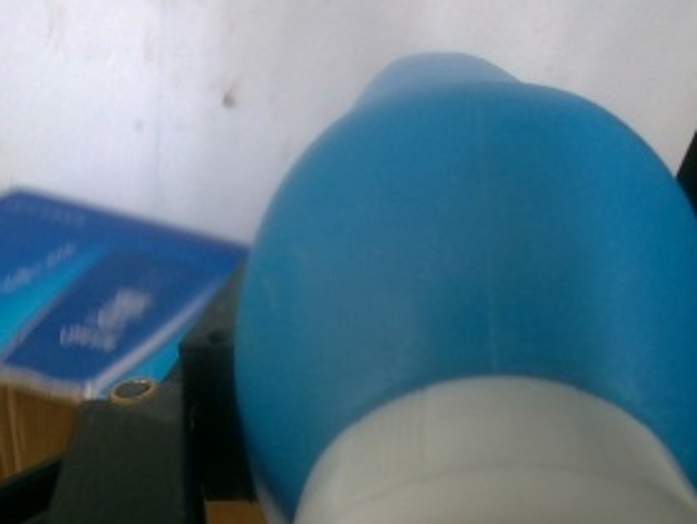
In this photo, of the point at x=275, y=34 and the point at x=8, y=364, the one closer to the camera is the point at x=8, y=364.
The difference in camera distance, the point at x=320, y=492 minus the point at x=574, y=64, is -23 cm.
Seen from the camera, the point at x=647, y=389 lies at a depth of 6 cm.
